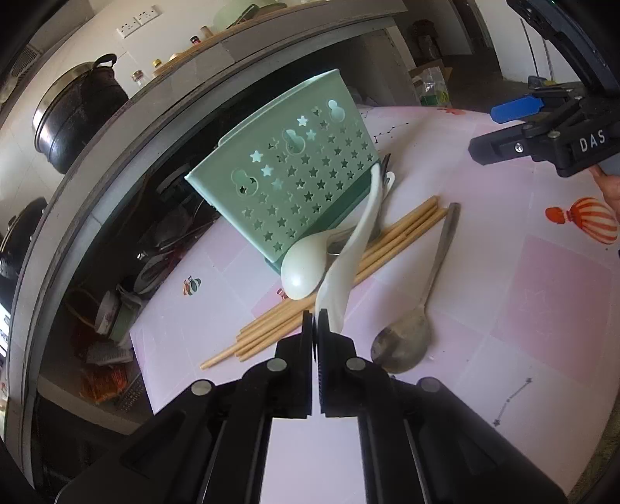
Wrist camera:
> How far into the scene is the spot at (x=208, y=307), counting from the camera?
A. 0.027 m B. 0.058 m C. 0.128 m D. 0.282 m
D.
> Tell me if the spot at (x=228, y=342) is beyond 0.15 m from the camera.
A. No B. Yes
B.
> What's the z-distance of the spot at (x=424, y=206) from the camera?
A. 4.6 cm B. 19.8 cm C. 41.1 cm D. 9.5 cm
B.
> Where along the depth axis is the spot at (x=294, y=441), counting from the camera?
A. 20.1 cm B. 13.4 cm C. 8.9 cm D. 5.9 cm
B.
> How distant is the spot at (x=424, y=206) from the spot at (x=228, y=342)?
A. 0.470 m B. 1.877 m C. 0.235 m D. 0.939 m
C.
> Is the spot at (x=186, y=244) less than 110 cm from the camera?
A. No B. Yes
B.
